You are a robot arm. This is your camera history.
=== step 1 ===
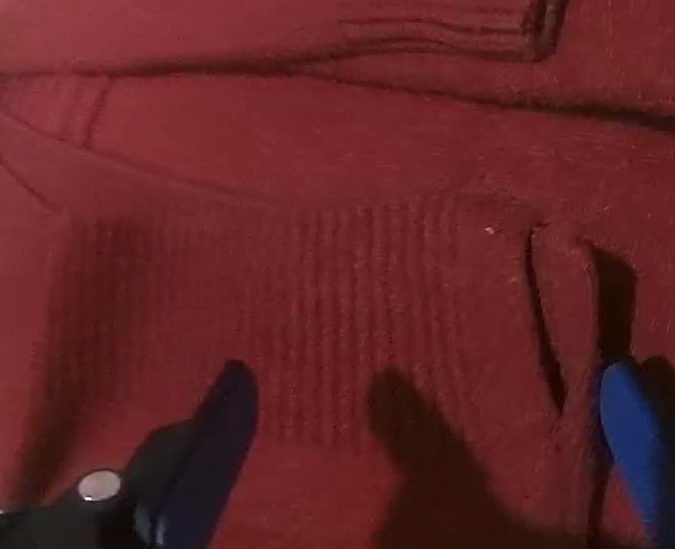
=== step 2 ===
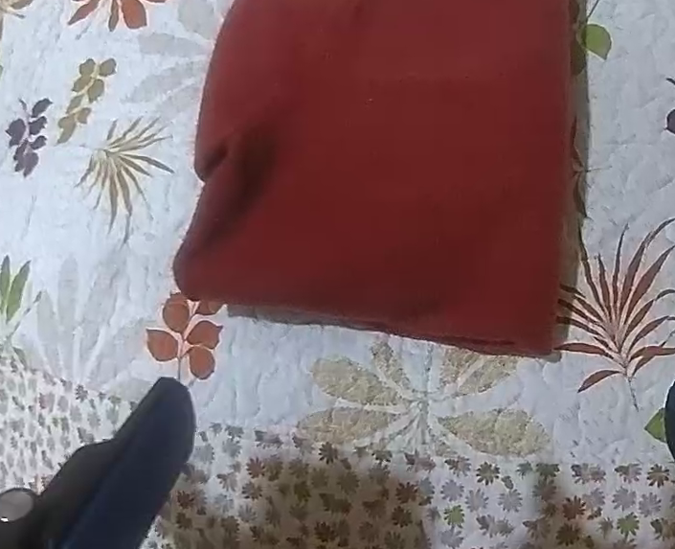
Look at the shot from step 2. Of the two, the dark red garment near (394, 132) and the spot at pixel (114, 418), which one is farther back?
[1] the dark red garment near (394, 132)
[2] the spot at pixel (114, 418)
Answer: [2] the spot at pixel (114, 418)
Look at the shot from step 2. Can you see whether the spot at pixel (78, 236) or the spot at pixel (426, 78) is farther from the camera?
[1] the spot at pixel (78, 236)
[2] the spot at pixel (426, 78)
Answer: [1] the spot at pixel (78, 236)
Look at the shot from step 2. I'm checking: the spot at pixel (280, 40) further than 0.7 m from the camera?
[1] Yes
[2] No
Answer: [2] No
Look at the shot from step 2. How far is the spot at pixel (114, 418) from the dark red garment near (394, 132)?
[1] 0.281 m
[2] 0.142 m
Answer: [1] 0.281 m
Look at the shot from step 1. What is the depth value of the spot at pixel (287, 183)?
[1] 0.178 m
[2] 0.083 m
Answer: [1] 0.178 m
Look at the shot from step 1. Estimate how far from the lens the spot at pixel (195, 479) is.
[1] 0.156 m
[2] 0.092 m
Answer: [2] 0.092 m
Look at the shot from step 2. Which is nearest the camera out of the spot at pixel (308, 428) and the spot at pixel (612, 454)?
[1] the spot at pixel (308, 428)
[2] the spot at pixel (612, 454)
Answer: [2] the spot at pixel (612, 454)
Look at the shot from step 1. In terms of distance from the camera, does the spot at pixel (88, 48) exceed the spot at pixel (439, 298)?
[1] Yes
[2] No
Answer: [1] Yes
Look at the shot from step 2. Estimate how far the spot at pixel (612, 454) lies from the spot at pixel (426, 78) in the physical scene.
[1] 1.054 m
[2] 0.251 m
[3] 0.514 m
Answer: [2] 0.251 m
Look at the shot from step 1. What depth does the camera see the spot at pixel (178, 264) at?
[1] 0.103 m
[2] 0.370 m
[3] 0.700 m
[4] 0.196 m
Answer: [4] 0.196 m
